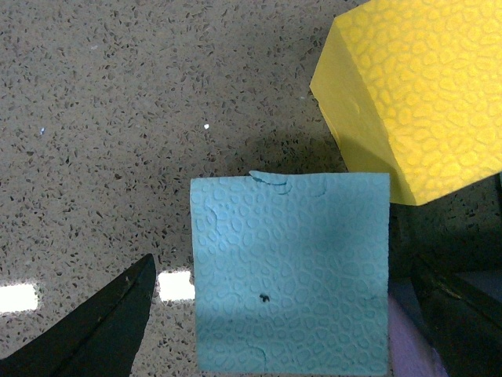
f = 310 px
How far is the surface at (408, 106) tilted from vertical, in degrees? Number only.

86

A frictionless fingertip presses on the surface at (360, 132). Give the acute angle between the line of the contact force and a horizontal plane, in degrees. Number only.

0

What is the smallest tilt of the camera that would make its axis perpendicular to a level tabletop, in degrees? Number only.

5

